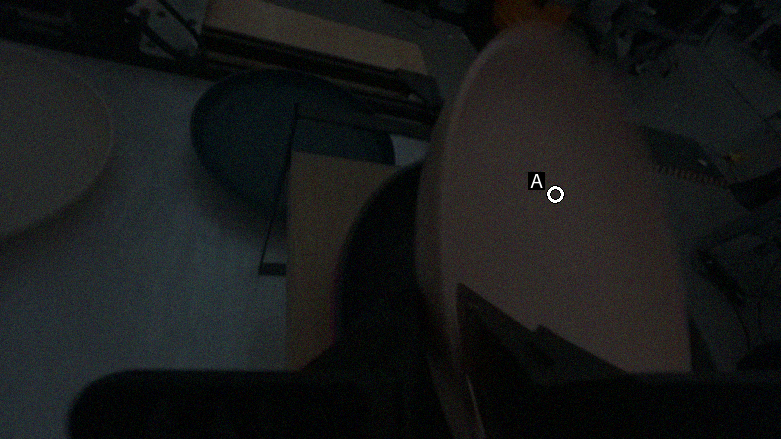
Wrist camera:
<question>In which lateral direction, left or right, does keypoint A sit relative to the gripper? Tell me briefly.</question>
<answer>Keypoint A lies to the gripper's right.</answer>
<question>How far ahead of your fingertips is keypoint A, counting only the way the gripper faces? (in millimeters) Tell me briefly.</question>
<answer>To be level with keypoint A, the gripper must still advance 85 mm.</answer>
